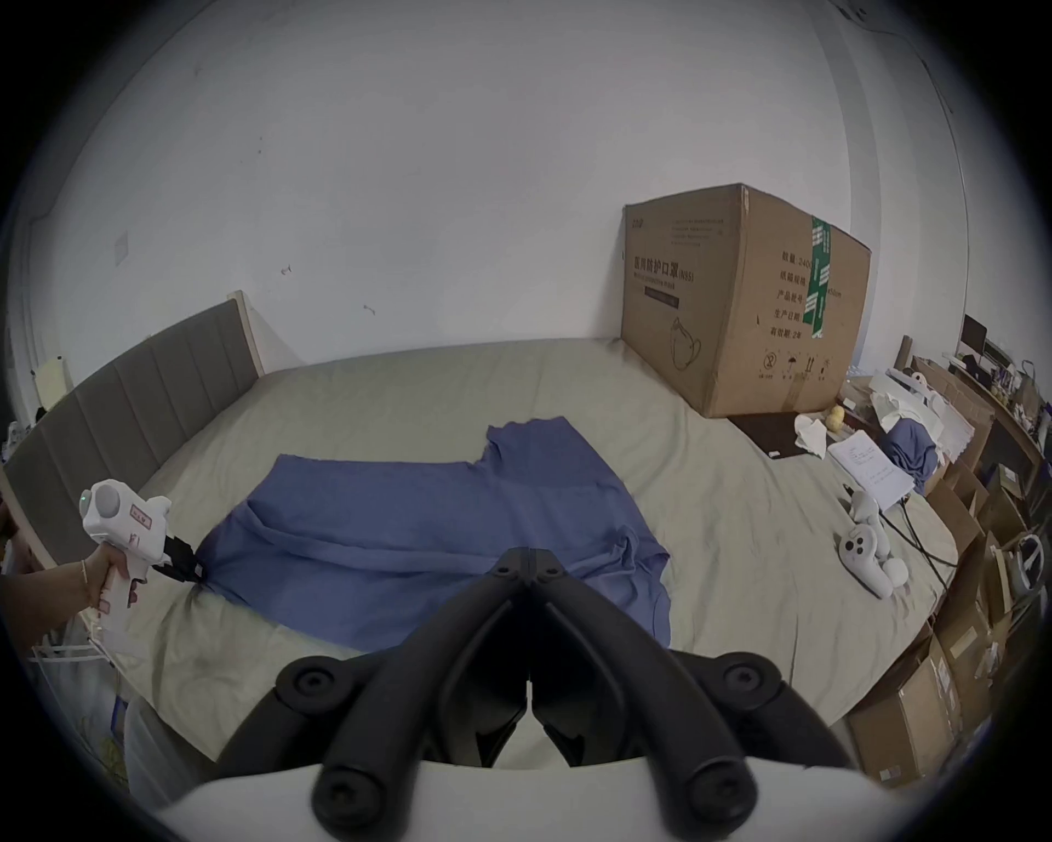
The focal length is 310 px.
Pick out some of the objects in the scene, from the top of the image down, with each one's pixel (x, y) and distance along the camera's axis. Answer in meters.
1. large cardboard box: [744, 300], 0.477 m
2. dark blue cloth: [357, 555], 0.340 m

